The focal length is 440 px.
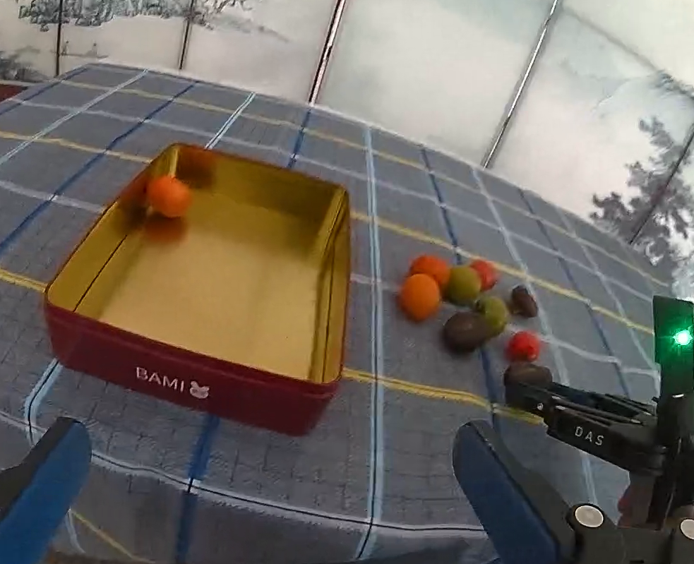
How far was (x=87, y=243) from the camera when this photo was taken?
0.240 m

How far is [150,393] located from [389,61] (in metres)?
0.992

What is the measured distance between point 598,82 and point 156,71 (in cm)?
102.9

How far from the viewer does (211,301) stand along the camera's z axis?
0.304 m

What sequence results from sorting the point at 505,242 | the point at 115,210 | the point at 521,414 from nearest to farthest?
the point at 115,210, the point at 521,414, the point at 505,242

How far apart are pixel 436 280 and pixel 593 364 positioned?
222 mm

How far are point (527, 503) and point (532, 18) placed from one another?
113.5 centimetres

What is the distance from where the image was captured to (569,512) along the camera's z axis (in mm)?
71

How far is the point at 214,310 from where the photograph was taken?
0.298 m

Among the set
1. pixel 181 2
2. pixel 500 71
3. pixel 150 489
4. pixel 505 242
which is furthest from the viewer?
pixel 181 2

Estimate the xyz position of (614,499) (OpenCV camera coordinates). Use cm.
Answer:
(24.2, 18.0, 28.9)

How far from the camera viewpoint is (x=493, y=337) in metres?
0.388

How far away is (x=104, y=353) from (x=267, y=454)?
108 millimetres

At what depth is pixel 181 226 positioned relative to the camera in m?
0.356

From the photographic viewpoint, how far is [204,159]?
0.380 metres

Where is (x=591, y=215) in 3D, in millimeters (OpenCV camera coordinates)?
(697, -186, 1078)

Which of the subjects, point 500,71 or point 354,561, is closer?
point 354,561

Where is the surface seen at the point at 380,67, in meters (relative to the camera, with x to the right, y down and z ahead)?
(0.100, -0.530, 0.987)

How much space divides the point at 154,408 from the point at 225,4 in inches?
46.70

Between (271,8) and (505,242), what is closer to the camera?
(505,242)

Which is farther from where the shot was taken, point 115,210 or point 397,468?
point 115,210

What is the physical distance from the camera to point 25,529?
0.057m

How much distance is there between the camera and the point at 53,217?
30.8cm
